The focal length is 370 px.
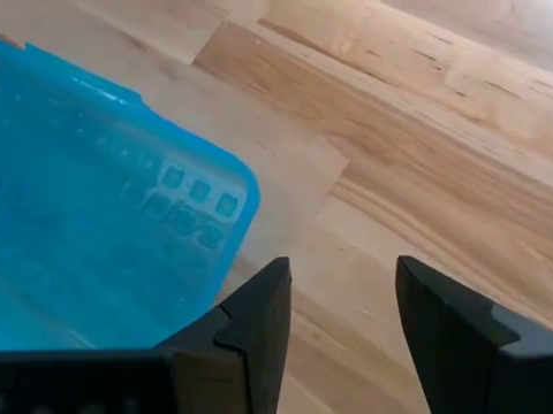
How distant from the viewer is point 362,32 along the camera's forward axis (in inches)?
8.50

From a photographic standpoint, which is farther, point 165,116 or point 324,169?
point 165,116

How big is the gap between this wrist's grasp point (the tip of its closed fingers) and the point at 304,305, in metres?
0.084

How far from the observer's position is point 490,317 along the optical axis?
64 mm

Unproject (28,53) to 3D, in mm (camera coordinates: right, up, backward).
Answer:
(-166, 103, -268)

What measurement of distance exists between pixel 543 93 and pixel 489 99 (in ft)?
0.091

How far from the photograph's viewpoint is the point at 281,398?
17.8 cm

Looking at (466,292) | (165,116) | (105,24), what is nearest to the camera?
(466,292)

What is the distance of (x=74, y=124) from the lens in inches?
9.60

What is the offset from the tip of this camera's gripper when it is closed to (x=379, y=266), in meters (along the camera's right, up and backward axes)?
(0.030, -0.010, -0.075)

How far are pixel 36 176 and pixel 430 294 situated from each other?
9.59 inches

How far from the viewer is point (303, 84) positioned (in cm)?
21.6

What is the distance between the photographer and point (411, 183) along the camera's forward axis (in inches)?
7.42

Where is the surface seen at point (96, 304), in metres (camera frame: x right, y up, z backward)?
(-0.096, -0.053, -0.211)

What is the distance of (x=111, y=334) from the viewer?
0.205 m

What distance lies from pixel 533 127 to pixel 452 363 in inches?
6.53

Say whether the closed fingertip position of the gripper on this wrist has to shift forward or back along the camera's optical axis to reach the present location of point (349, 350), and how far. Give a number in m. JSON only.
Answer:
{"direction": "forward", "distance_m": 0.069}

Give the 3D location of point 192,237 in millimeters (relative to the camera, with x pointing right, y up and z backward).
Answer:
(-44, -17, -208)

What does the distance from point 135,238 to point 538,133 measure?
222 millimetres

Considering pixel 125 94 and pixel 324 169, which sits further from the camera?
pixel 125 94

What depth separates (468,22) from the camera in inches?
7.98

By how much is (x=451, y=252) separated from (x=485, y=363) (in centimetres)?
12.8

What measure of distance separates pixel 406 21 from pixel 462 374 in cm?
20.6

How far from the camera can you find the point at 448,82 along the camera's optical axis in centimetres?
19.7

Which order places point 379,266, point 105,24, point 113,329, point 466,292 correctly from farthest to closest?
point 105,24
point 113,329
point 379,266
point 466,292

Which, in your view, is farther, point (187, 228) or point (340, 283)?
point (187, 228)

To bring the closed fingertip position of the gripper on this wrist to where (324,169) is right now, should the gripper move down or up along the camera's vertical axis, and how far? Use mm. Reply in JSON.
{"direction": "up", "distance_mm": 39}
